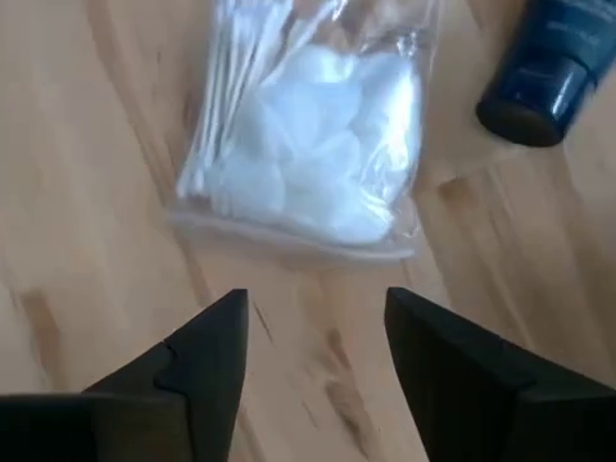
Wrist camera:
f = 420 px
Query: How far is the dark blue tube at column 565, row 58 away from the surface at column 406, row 411?
Result: The dark blue tube at column 565, row 58 and the surface at column 406, row 411 sit about 13.3cm from each other.
Query: Report the depth value at the dark blue tube at column 565, row 58.
Result: The estimated depth of the dark blue tube at column 565, row 58 from the camera is 13.1cm.
Query: I want the one farther from the camera, the surface at column 239, row 376 or the surface at column 166, row 243.
Result: Between the surface at column 239, row 376 and the surface at column 166, row 243, the one lying at greater depth is the surface at column 166, row 243.
Query: how about the surface at column 23, row 112, is it farther than 9cm from the camera
Yes or no?
Result: yes
Query: Q: distance between the surface at column 434, row 386 and the surface at column 239, row 376?
Result: The estimated distance from the surface at column 239, row 376 to the surface at column 434, row 386 is 4.1cm.
Query: the depth at the surface at column 18, row 109?
Result: The distance from the camera to the surface at column 18, row 109 is 18.5cm.
Query: Tell me how far it is between the surface at column 18, row 109 and the surface at column 257, row 325.
Result: The distance separating the surface at column 18, row 109 and the surface at column 257, row 325 is roughly 15.0cm.
